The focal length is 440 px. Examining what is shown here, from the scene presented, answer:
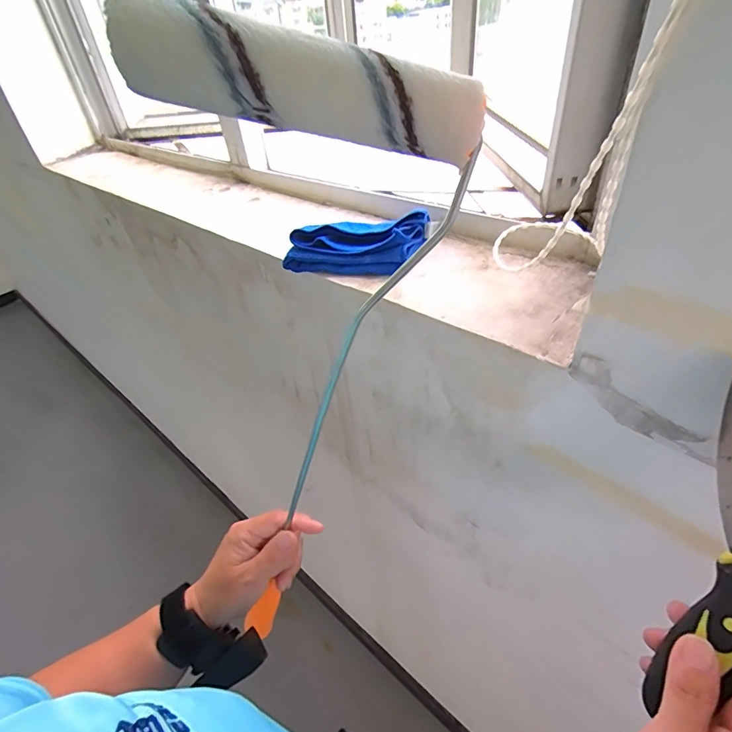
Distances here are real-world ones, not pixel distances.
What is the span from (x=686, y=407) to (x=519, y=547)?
0.919 ft

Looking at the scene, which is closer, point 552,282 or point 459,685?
point 552,282

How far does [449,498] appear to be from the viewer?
1.708 ft

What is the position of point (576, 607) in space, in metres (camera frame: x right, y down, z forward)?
(0.224, 0.258, 0.469)

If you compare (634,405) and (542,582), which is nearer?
(634,405)

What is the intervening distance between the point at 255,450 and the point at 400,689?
975 millimetres

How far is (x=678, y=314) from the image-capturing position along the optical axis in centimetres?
24.9

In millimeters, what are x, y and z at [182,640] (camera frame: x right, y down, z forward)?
(-150, 223, 357)

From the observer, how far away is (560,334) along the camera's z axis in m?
0.336

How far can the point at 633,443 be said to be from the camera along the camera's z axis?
12.33 inches

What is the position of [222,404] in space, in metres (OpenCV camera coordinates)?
(-0.540, 0.146, 1.655)

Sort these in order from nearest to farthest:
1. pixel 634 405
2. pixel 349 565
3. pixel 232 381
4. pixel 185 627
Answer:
1. pixel 634 405
2. pixel 185 627
3. pixel 349 565
4. pixel 232 381

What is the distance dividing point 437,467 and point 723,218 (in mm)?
343

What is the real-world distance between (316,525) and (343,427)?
0.846 feet

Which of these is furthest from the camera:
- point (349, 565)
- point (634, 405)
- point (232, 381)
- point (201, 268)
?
point (232, 381)

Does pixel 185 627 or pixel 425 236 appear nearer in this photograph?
pixel 185 627

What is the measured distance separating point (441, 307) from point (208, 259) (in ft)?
1.334

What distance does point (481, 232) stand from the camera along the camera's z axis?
0.471 metres

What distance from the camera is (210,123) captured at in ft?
3.052

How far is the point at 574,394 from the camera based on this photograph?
0.317 m

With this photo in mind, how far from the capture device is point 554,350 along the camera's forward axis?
32.4cm

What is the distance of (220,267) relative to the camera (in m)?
0.631

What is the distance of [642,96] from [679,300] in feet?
0.355
